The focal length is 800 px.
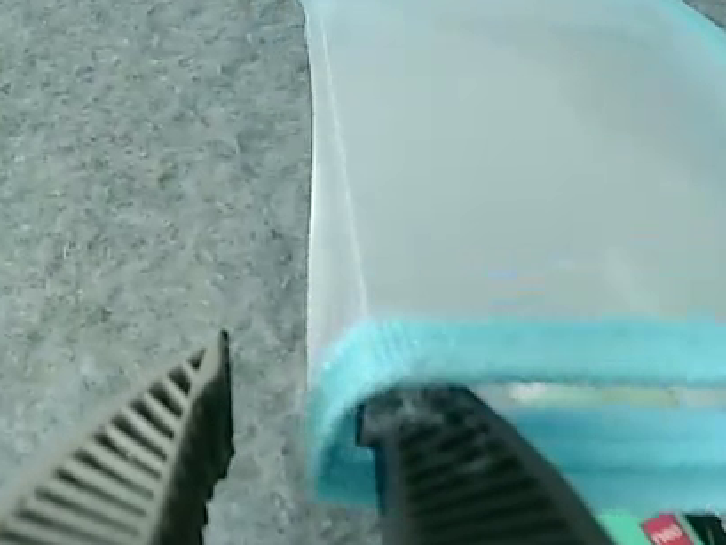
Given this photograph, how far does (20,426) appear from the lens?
21.7cm

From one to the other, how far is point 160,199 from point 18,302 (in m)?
0.05

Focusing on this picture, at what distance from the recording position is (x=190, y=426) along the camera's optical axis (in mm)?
103

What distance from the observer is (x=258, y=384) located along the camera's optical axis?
219 millimetres

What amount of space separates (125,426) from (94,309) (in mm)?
140

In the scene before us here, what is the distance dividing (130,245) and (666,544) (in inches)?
6.52

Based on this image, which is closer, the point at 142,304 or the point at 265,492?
the point at 265,492

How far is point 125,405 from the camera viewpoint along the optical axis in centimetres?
10.6

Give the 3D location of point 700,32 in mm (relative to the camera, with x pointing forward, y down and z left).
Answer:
(257, -76, -107)

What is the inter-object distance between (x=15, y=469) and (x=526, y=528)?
0.544ft

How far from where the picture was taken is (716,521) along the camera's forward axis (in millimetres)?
197

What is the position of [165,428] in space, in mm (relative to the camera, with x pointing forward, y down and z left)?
(102, 20, 25)

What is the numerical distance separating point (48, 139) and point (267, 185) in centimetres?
8.2

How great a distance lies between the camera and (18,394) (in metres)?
0.22

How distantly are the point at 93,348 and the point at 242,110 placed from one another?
0.309 ft

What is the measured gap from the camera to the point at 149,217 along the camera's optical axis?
0.816 ft

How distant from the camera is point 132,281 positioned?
237mm

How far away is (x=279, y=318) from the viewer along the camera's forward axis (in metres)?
0.23

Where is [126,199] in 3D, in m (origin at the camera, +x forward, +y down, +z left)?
(0.253, -0.023, 0.076)
